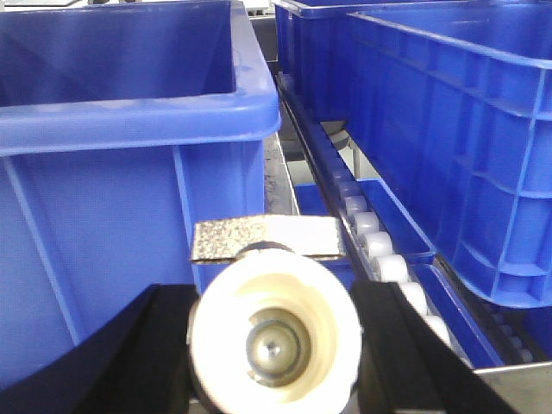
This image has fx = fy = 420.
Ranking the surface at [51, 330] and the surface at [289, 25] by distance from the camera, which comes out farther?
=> surface at [289, 25]
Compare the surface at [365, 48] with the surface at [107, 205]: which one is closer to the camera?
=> surface at [107, 205]
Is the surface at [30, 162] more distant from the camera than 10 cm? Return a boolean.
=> true
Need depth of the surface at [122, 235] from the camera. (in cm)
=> 20.7
